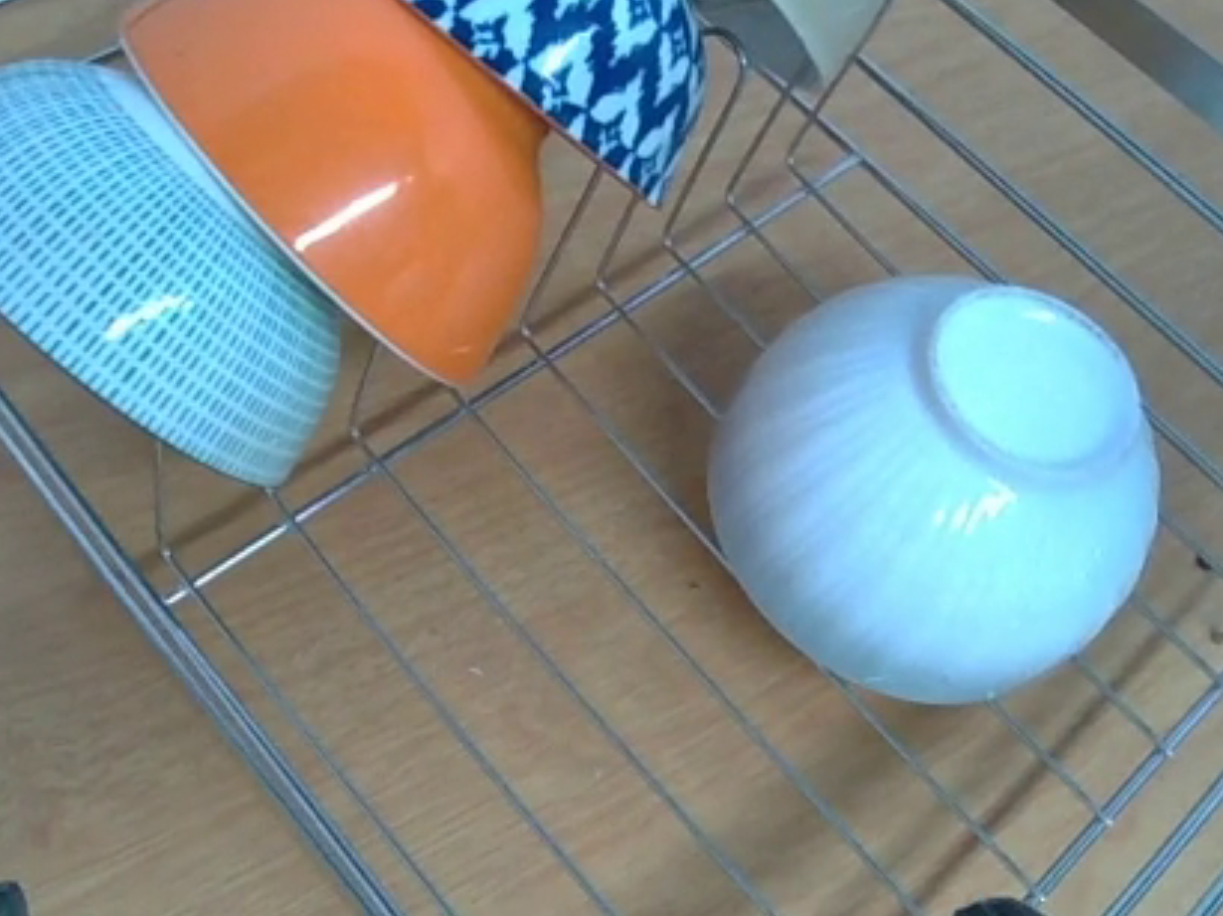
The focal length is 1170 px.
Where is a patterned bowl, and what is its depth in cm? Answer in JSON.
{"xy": [49, 183], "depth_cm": 21.7}
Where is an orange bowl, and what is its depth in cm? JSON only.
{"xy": [374, 147], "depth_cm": 23.4}
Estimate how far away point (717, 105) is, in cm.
42.6
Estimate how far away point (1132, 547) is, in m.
0.283
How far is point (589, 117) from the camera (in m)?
0.252
